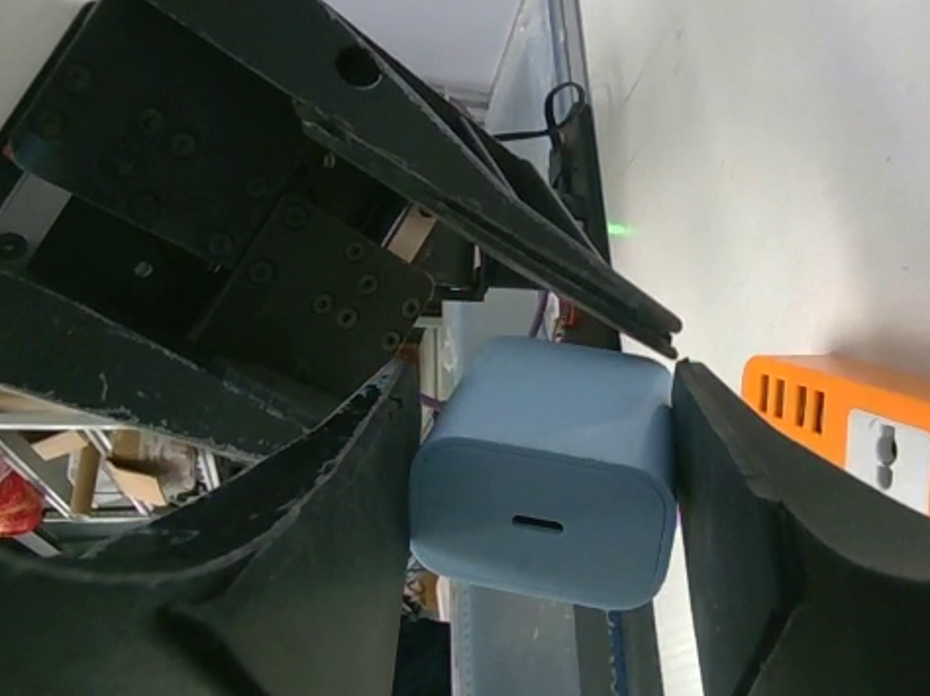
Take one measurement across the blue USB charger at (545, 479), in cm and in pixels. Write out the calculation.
True span ≈ 4.5 cm
Endpoints: (527, 595), (568, 345)
Span in the image = sqrt((568 - 527)^2 + (595 - 345)^2) = 253 px
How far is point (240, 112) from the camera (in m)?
0.179
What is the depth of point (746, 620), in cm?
8.7
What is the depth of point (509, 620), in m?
0.682
